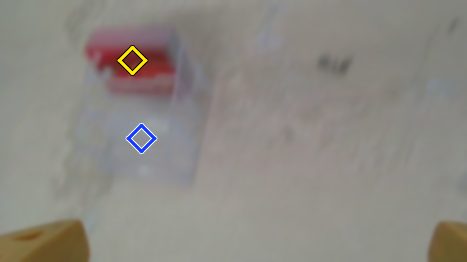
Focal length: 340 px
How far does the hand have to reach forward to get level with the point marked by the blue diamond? 228 mm
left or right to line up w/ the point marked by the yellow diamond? left
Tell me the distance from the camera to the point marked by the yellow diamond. 288 mm
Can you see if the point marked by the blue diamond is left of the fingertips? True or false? true
